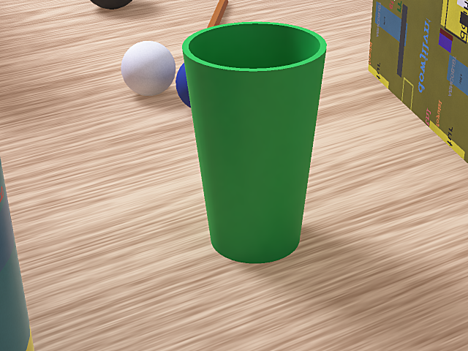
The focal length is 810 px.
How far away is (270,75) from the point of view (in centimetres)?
34.8

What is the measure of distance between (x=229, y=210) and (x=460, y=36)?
0.633 feet

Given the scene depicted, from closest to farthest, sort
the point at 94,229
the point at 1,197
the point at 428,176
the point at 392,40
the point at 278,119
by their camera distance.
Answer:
the point at 1,197 → the point at 278,119 → the point at 94,229 → the point at 428,176 → the point at 392,40

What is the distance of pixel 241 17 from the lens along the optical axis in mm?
755

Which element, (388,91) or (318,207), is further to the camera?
(388,91)

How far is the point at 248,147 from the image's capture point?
0.368 meters

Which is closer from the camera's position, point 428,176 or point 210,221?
point 210,221

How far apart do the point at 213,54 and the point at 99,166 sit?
13.6 cm

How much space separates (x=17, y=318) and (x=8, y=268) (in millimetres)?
23

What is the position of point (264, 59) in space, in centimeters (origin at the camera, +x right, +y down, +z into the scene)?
(1.5, -5.9, 40.9)

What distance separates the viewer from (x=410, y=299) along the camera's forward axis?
0.380 meters

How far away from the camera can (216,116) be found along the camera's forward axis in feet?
1.198

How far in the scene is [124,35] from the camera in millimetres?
716

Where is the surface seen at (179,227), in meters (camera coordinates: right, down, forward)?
(-0.030, 0.028, 0.438)

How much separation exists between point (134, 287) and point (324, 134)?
0.196 metres

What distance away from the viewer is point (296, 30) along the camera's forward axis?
39.5 cm

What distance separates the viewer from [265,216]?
0.391 meters

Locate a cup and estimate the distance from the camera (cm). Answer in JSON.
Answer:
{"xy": [254, 131], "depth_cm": 36.3}
